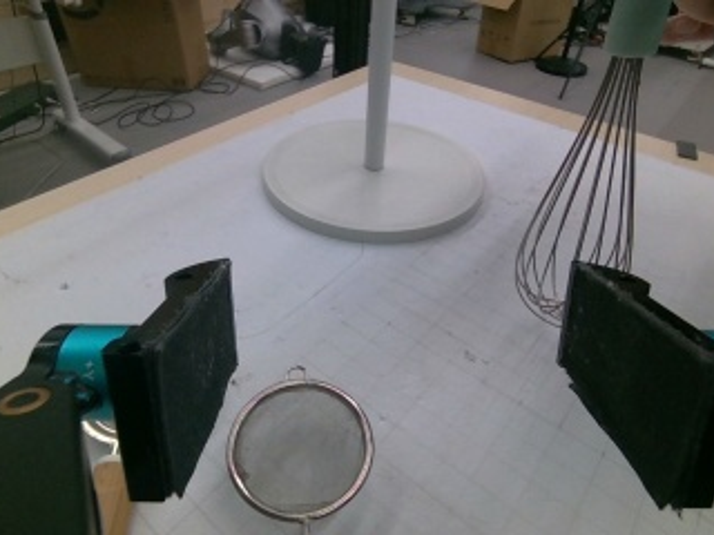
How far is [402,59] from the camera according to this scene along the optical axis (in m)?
2.537

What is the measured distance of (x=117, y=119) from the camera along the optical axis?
1869mm

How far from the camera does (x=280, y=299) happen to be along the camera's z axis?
337 millimetres

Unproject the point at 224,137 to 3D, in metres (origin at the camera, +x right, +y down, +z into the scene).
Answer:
(-0.147, -0.145, 0.531)

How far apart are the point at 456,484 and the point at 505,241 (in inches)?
8.47

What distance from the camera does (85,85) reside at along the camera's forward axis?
2113mm

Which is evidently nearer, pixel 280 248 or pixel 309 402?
pixel 309 402

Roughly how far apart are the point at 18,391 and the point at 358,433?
19.3 cm

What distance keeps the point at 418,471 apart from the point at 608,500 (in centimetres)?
9.5

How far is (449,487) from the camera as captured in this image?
0.243 metres

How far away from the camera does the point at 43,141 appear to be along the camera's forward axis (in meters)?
1.729

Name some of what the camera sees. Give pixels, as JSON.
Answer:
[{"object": "whisk wires", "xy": [581, 224]}]

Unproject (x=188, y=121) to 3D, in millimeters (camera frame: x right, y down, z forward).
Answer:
(-660, -573, 1874)

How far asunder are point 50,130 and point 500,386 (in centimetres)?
203.3

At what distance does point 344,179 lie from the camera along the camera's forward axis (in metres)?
0.439

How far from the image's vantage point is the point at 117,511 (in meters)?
0.205

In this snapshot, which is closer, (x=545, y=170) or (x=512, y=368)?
(x=512, y=368)
